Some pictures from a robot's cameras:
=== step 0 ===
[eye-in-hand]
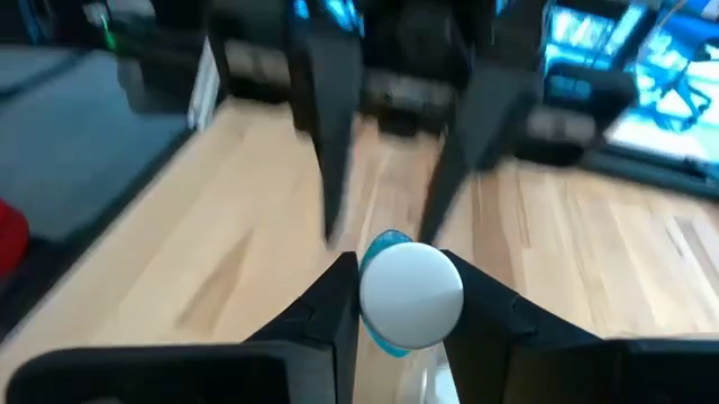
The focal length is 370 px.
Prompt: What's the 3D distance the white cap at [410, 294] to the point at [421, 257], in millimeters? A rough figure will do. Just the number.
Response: 8

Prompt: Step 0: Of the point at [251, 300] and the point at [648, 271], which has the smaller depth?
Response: point at [251, 300]

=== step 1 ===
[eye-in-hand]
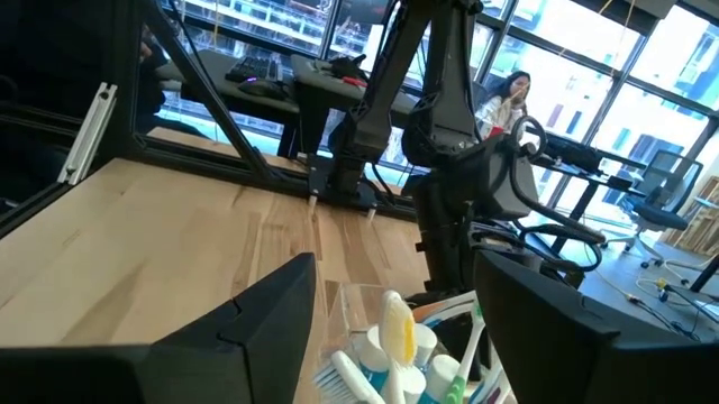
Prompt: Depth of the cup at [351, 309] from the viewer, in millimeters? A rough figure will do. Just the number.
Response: 408

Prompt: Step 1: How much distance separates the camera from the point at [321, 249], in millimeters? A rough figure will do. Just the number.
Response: 499

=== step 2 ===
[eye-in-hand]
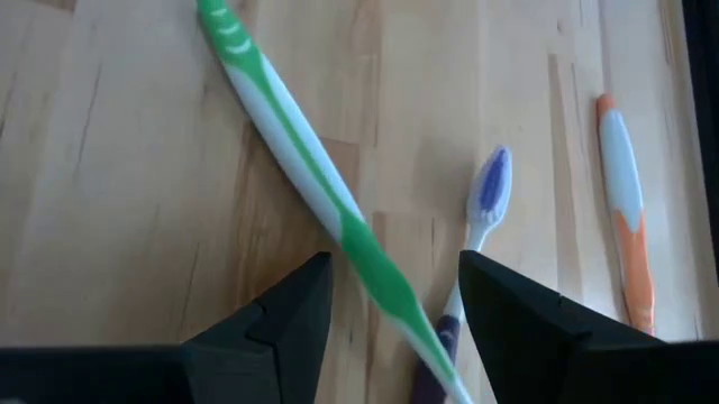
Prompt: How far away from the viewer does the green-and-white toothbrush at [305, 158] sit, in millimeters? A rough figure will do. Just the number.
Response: 103

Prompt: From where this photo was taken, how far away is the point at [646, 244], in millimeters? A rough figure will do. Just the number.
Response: 171

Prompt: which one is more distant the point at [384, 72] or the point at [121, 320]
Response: point at [384, 72]

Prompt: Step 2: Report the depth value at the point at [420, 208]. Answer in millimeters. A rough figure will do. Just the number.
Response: 125

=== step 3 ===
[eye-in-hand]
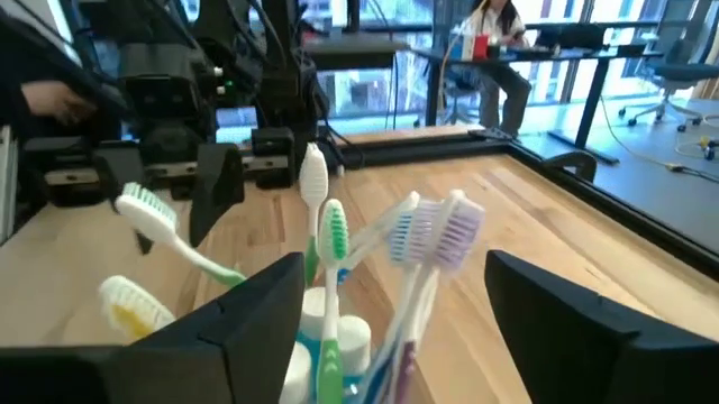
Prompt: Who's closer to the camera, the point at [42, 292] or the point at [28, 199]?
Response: point at [42, 292]

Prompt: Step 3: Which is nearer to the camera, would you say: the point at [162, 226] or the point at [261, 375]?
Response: point at [261, 375]

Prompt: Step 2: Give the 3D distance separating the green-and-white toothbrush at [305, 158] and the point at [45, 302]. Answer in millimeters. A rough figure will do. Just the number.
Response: 67

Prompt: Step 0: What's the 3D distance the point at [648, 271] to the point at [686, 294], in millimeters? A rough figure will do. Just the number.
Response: 40

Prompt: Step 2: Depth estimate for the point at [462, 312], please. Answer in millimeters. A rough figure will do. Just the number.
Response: 125

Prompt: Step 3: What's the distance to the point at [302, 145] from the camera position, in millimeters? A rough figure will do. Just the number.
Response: 563

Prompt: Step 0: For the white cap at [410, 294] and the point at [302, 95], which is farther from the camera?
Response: point at [302, 95]

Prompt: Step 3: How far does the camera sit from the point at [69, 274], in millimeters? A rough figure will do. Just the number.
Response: 366

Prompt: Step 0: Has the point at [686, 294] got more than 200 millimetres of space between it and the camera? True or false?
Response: True.

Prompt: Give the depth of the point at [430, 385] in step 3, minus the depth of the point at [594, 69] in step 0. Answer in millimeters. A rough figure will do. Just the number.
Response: 119

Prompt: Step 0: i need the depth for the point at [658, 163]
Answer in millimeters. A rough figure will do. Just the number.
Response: 543

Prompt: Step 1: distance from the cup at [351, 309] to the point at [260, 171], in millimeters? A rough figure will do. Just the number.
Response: 304

